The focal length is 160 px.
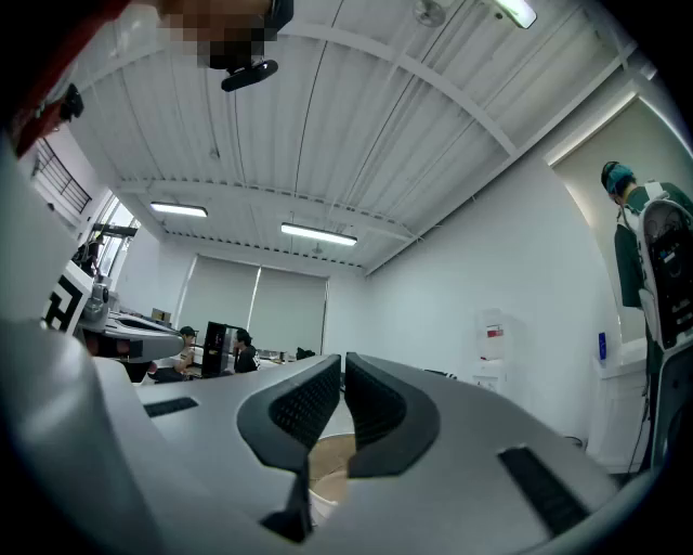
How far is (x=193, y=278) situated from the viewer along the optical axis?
3.061 m

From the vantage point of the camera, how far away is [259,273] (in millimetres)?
3621

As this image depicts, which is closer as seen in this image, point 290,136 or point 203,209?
point 290,136

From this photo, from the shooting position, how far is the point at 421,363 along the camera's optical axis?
6.825 ft

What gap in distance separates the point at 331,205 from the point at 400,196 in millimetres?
930

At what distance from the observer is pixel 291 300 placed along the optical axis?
3.686 metres

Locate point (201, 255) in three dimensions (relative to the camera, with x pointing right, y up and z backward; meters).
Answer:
(-3.461, 0.542, -3.173)

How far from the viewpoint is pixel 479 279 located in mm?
1538

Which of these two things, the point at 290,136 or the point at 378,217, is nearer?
the point at 290,136

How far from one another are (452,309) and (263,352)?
142.44 inches

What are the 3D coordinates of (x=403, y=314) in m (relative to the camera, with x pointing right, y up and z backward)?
(0.966, -0.629, -2.670)

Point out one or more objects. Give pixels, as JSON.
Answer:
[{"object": "table", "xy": [326, 461]}]

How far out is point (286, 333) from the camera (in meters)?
3.442

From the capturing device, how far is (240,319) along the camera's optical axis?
10.561 feet

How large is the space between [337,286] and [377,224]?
197.3 centimetres

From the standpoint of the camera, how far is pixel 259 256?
3.584 metres

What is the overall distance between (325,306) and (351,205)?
7.967 feet

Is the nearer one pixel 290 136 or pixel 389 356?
pixel 290 136
